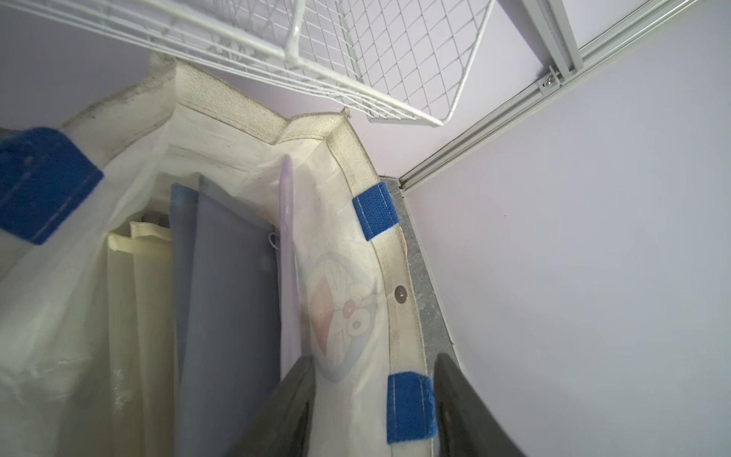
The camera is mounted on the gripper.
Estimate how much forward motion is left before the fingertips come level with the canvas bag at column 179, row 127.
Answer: 4.4 inches
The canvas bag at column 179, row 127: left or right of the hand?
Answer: left
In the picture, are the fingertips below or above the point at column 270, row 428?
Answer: above
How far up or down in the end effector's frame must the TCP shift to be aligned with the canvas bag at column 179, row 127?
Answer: 2.6 inches up
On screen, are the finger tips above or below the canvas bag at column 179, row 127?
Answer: below
